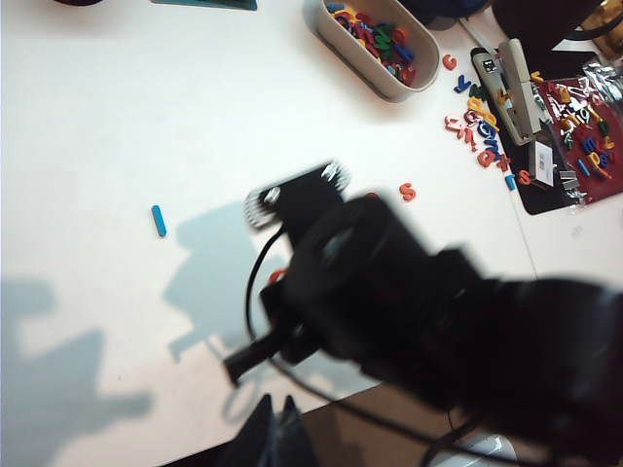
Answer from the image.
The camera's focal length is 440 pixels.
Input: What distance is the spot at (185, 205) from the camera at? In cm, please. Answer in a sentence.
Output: The camera sees the spot at (185, 205) at a depth of 45.5 centimeters.
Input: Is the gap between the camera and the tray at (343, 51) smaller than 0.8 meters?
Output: yes
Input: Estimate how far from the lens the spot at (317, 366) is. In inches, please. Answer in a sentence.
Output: The z-distance from the camera to the spot at (317, 366) is 18.6 inches.
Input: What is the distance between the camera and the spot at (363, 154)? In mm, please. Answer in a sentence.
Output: From where the picture was taken, the spot at (363, 154) is about 570 millimeters away.
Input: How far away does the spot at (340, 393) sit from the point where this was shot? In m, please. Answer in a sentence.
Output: The depth of the spot at (340, 393) is 0.477 meters.
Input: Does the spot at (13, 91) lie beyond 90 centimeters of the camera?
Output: no
